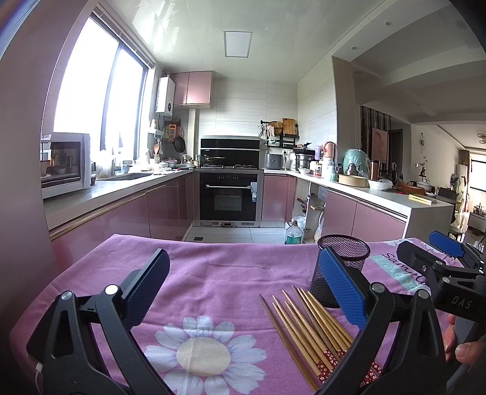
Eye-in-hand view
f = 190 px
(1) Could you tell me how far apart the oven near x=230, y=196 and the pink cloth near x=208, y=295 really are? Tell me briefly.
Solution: Best guess: 2.20 m.
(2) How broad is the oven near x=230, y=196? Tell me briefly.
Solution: I'd estimate 0.89 m.
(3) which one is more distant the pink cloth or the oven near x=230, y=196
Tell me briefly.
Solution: It's the oven.
